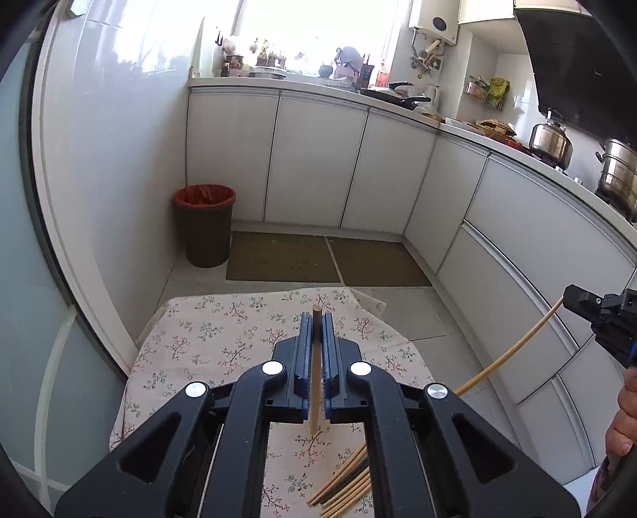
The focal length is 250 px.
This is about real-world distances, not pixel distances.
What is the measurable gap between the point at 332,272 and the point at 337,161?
514 millimetres

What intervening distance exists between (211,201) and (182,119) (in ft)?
1.305

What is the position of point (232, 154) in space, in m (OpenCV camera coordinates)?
(-0.380, -0.471, 0.966)

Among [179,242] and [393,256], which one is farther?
[393,256]

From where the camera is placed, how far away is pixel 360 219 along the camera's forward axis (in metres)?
1.295

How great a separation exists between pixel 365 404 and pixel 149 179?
0.834 m

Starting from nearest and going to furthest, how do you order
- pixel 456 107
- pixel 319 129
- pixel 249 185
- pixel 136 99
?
1. pixel 136 99
2. pixel 319 129
3. pixel 249 185
4. pixel 456 107

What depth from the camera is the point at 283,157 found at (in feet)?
3.352

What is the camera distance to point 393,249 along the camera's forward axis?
139.6 cm

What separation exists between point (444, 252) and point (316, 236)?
677 mm

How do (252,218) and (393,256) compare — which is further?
(393,256)

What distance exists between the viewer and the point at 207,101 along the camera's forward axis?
79.5 cm

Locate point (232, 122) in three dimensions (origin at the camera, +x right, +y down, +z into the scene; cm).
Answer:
(-36.6, -58.7, 88.0)

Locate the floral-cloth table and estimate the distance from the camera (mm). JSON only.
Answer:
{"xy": [206, 343], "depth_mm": 428}

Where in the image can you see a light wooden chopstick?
[316,382]

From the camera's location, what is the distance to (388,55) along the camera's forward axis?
1.196 meters

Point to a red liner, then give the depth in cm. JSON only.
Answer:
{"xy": [206, 195], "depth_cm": 97.8}

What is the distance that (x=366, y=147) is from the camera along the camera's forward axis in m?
1.049

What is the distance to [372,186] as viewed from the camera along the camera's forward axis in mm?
1180

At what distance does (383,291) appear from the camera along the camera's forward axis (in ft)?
3.527
